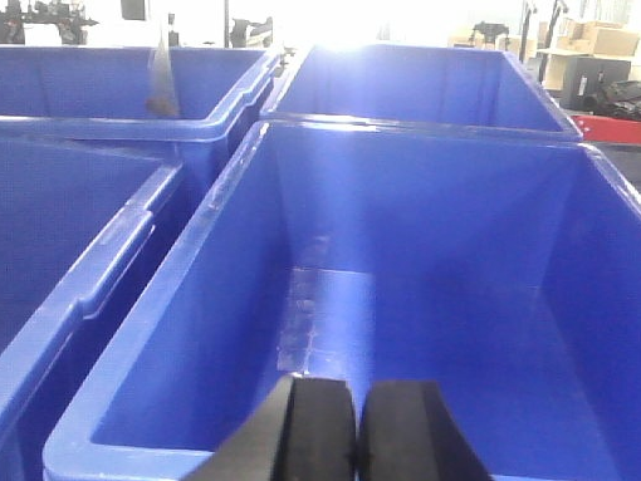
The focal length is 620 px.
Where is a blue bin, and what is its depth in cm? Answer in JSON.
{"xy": [378, 84], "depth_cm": 103.8}
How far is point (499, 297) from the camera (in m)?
0.68
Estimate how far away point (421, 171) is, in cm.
64.7
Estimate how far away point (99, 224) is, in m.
0.56
